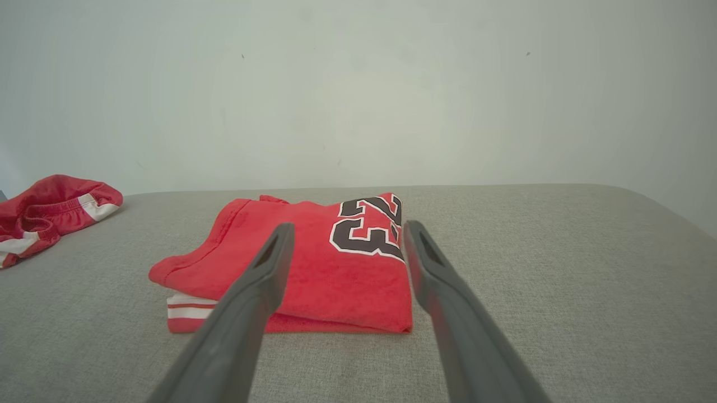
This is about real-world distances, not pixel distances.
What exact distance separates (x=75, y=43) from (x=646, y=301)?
1113mm

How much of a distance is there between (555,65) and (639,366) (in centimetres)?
50.4

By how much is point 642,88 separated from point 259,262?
705mm

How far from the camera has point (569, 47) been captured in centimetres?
46.3

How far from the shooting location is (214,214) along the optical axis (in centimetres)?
41.1

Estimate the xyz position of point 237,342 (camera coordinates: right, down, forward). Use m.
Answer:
(-0.027, 0.032, 0.062)

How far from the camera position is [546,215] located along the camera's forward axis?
0.342 meters

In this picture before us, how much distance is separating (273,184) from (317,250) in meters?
0.496

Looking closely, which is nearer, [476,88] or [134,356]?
[134,356]

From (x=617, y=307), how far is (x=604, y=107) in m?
0.462

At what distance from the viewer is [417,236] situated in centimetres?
9.7

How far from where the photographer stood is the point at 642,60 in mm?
446

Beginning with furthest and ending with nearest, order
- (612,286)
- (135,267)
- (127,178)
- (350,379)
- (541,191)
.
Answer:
1. (127,178)
2. (541,191)
3. (135,267)
4. (612,286)
5. (350,379)

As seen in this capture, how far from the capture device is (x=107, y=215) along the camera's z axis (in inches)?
17.74

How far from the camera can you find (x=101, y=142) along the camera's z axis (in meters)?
0.739

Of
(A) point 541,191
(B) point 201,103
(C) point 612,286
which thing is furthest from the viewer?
(B) point 201,103

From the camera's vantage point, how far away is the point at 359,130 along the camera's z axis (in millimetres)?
598

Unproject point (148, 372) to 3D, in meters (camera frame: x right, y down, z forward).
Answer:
(-0.158, 0.131, 0.203)

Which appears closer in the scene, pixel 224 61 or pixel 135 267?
pixel 135 267

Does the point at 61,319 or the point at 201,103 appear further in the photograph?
the point at 201,103

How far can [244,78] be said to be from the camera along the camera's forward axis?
0.591 meters

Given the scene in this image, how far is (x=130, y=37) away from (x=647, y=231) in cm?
98.7

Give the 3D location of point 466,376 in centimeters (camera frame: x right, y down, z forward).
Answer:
(2.4, 3.8, 5.8)
